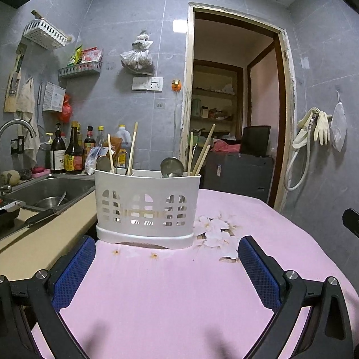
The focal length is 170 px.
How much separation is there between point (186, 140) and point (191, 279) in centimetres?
83.0

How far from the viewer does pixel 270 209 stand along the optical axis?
0.53 meters

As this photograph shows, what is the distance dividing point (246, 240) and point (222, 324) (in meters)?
0.12

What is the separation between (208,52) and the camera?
187.3cm

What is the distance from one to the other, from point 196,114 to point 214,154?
33.35 inches

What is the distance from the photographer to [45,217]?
280mm

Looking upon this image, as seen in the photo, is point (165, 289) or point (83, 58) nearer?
point (165, 289)

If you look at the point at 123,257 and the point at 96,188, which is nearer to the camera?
the point at 123,257

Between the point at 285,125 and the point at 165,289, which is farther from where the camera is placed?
the point at 285,125

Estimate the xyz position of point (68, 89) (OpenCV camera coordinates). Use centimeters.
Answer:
(-68.8, -58.8, 83.4)

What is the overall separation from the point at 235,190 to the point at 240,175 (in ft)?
0.43

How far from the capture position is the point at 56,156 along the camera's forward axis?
705mm

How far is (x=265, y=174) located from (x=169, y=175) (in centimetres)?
134.5

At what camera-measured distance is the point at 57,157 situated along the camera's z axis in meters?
0.71

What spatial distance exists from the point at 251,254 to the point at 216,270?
0.17m

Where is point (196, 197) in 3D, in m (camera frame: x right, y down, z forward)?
(0.029, 0.031, 0.299)

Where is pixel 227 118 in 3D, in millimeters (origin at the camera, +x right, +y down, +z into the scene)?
(648, -819, 2177)

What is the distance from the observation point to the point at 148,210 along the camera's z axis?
0.27 m

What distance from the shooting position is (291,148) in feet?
3.16

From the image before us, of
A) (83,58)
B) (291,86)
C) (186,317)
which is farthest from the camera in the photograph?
(291,86)

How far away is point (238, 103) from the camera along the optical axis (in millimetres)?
2052

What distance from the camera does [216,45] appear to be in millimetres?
1811

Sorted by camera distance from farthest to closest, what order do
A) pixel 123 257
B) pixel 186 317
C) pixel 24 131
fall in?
1. pixel 24 131
2. pixel 123 257
3. pixel 186 317
